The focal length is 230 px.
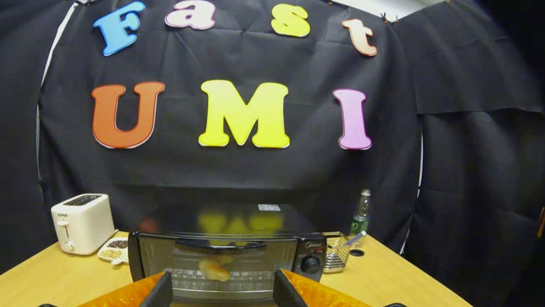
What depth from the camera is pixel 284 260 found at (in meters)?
0.304

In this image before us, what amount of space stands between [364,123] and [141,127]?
0.856m

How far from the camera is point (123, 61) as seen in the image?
2.255ft

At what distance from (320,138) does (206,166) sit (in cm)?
43.2

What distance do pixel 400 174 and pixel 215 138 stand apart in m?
0.779

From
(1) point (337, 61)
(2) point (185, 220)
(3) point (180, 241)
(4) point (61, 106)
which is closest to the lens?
(3) point (180, 241)

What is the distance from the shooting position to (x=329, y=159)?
822 millimetres

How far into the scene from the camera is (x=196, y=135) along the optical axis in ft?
2.415

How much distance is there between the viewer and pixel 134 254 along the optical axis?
0.846ft

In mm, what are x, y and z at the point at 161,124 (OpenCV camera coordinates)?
(-383, -127, 708)

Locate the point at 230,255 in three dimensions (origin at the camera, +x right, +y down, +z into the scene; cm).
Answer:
(-5.6, 16.8, 28.8)

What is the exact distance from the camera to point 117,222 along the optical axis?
651 mm

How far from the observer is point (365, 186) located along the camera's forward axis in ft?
2.835

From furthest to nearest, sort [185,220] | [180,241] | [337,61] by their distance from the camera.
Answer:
[337,61] > [185,220] > [180,241]

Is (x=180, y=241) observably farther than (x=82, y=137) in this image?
No

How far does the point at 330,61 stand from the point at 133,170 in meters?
0.932

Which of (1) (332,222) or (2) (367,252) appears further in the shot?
(1) (332,222)

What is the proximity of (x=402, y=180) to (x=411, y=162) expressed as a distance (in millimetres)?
107

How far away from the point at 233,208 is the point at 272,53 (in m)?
0.733

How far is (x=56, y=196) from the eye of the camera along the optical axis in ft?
1.877

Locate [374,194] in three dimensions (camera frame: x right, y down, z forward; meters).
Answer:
(0.436, 0.176, 0.862)

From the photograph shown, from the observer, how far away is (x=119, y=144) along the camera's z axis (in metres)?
0.667

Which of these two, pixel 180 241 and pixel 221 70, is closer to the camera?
pixel 180 241
